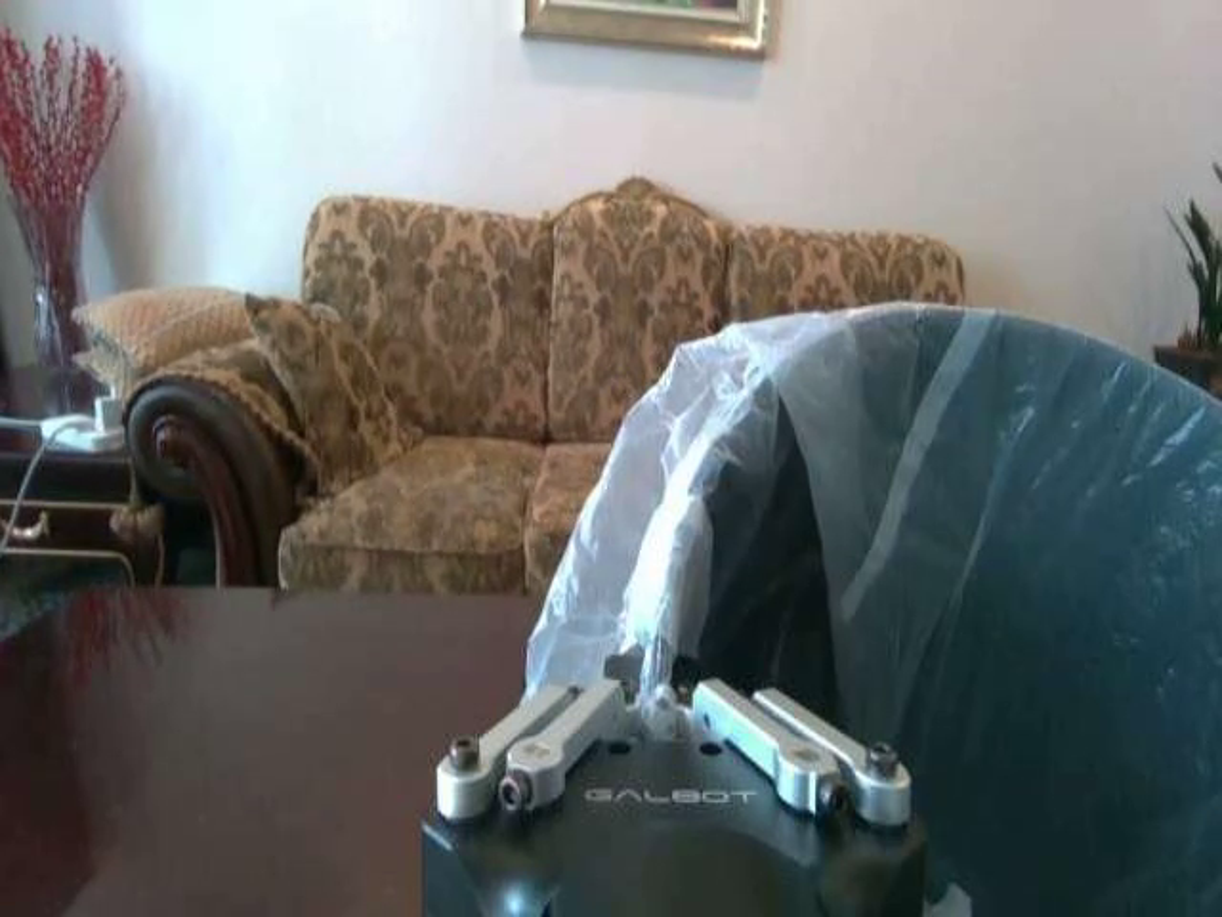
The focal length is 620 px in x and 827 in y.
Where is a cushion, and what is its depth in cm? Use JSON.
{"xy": [430, 524], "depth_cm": 136.5}
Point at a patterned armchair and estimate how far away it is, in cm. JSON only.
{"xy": [516, 333], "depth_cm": 189.7}
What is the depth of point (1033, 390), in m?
0.24
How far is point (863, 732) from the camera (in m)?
0.26
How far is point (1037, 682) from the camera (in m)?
0.25
